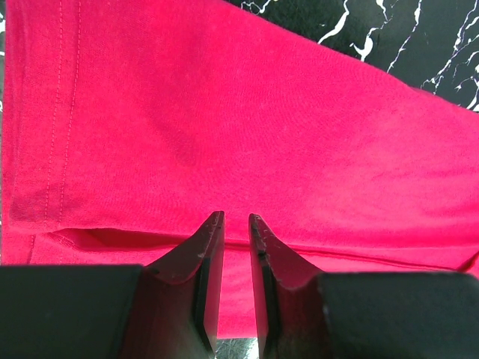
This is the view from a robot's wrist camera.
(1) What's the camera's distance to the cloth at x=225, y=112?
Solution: Estimated at 16.8 cm.
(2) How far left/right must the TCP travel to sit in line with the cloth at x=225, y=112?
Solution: Roughly 0.7 cm left for the cloth at x=225, y=112.
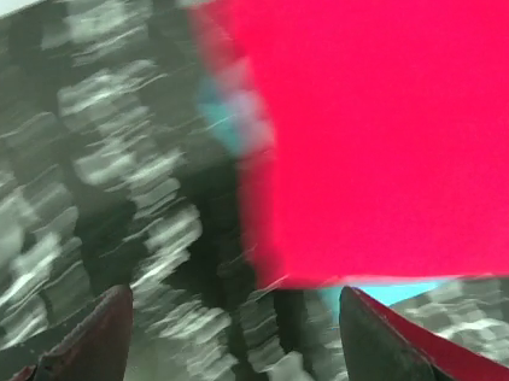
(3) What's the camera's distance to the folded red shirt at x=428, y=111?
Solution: Estimated at 30.8 cm.
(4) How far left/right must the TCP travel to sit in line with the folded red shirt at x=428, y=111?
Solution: Roughly 12.6 cm right for the folded red shirt at x=428, y=111.
